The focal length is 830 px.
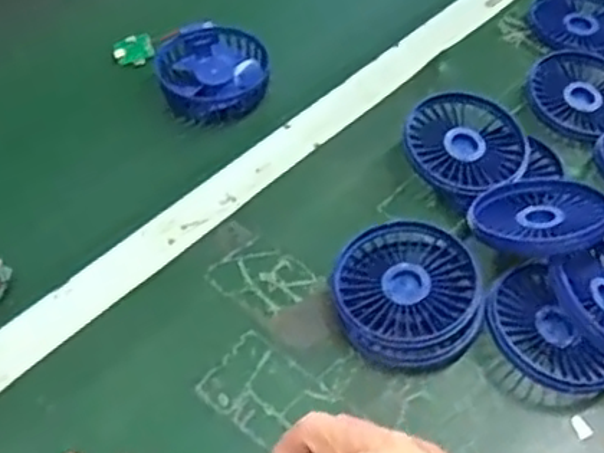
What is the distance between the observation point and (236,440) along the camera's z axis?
0.46 meters

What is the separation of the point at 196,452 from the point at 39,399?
0.10 m

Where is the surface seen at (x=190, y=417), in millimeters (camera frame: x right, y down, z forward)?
(-62, 106, 475)

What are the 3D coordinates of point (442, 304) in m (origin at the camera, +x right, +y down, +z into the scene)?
(0.084, 0.047, 0.499)

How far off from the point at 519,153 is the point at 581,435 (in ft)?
0.65

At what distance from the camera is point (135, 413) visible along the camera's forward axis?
48.0cm

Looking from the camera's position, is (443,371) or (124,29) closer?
(443,371)

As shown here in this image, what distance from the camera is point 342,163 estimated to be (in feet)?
1.97

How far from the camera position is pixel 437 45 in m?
0.67

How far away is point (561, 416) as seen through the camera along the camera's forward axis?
476 mm

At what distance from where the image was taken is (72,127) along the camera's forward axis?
1.06 m

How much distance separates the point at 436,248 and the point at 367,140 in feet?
0.41

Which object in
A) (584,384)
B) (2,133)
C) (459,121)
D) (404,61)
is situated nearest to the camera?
(584,384)

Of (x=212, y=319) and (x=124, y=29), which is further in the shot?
(x=124, y=29)

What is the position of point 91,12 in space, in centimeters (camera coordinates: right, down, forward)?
(-25.6, -26.1, 102.2)

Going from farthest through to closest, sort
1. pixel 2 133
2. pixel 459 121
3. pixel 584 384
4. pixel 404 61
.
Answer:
1. pixel 2 133
2. pixel 404 61
3. pixel 459 121
4. pixel 584 384

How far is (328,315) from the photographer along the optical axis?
1.687ft

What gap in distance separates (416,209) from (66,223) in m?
0.63

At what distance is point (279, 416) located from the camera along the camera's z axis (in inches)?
18.68

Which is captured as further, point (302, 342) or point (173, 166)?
point (173, 166)

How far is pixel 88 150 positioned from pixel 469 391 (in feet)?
2.35

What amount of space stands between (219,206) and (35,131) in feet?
1.74

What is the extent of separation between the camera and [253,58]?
67.4cm
